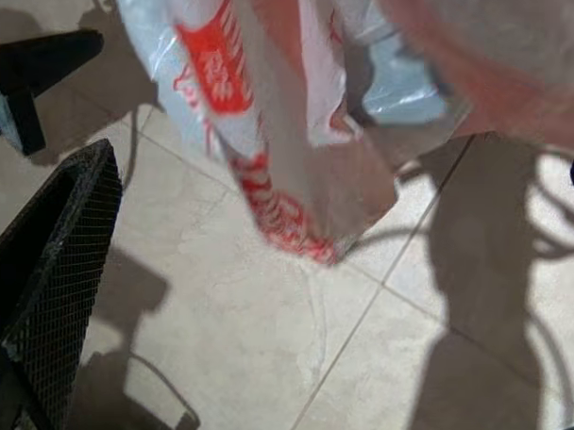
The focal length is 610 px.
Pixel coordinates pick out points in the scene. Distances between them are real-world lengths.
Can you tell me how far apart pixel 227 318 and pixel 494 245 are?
0.942ft

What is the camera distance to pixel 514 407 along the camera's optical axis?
582 mm

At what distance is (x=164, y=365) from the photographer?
2.286 feet

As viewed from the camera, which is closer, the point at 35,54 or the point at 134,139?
the point at 35,54

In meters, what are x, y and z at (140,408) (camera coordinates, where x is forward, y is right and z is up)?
(0.718, -0.170, -0.223)

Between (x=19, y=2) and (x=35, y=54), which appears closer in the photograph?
(x=35, y=54)

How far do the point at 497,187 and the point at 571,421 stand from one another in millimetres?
233

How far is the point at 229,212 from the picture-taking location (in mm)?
639

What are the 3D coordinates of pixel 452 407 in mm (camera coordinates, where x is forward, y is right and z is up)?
(600, 162, -189)

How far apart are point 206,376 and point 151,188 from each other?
21.6cm

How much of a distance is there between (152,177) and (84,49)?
0.847 ft

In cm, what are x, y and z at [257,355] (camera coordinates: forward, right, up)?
(65.6, -3.2, -14.8)

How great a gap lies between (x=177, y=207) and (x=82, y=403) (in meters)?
0.29

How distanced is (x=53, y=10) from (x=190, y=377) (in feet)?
1.42

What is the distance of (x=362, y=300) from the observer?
1.995ft

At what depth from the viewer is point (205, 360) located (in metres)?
0.68

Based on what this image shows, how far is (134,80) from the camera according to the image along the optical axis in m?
0.65

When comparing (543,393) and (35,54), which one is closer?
(35,54)

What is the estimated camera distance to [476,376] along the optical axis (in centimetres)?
58.7

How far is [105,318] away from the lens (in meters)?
0.71

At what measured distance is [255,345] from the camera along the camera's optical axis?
2.147ft
